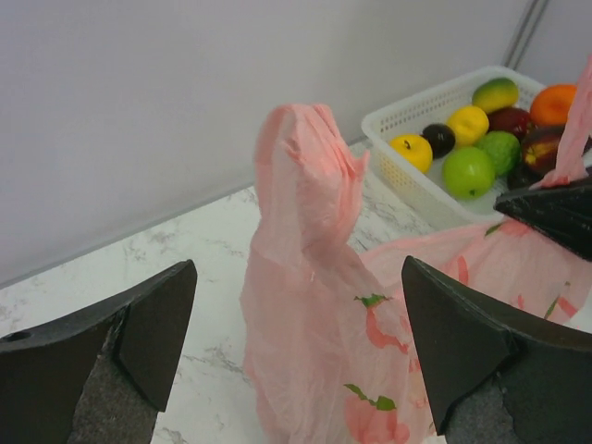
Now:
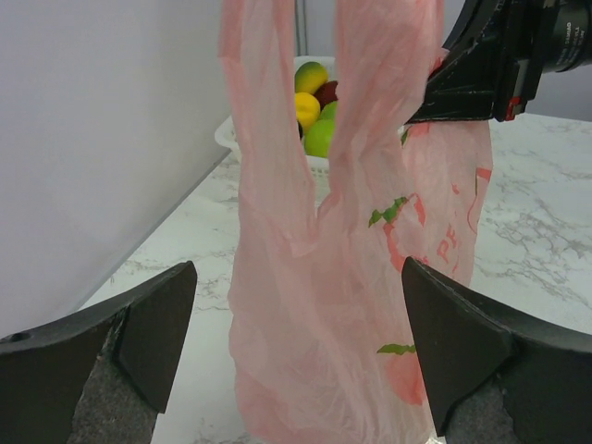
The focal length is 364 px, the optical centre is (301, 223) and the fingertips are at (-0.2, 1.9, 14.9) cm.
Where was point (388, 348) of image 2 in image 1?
[354, 388]
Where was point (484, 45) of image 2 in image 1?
out of view
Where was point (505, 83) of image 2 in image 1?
out of view
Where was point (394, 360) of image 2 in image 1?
[355, 399]
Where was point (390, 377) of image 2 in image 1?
[347, 410]
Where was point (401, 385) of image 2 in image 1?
[355, 421]
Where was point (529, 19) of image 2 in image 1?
out of view
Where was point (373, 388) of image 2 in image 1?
[323, 407]
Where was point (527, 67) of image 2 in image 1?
out of view
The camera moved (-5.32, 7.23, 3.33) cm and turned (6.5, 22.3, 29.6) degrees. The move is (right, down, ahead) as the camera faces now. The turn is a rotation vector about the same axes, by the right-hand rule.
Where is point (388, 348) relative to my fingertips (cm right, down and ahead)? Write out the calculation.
In image 1: (354, 388)
Lens distortion: small
Corrected for the turn = (354, 388) rotated by (-6.5, -22.3, -29.6) degrees = (305, 420)
Shift in x = 305 - 388 = -83 px
Pixels from centre = 305 - 301 = 4 px
Depth = (focal length * move right - pixels from centre * move ahead) / shift = (364 * (-5.32) - 4 * 3.33) / (-83) = (-1936.48 - 13.32) / (-83) = -1949.8 / (-83) = 23.5 cm
Right of the camera = (x - centre x) * depth / focal length = (388 - 301) * 23.5 / 364 = 5.6 cm
Down from the camera = (y - centre y) * depth / focal length = (348 - 223) * 23.5 / 364 = 8.1 cm
Offset = (right, down, depth) - fingertips = (5.6, 8.1, 23.5) - (-0.2, 1.9, 14.9) = (5.8, 6.2, 8.6) cm
Between the fingers? no
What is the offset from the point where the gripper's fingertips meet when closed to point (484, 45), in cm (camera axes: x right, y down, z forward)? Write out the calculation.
In image 1: out of view, so can't triangulate
Estimated depth ≈ 26.7 cm
Right of the camera ≈ 13.6 cm
Down from the camera ≈ -13.2 cm
Offset = (right, down, depth) - fingertips = (13.6, -13.2, 26.7) - (-0.2, 1.9, 14.9) = (13.8, -15.1, 11.8) cm
Between the fingers? no
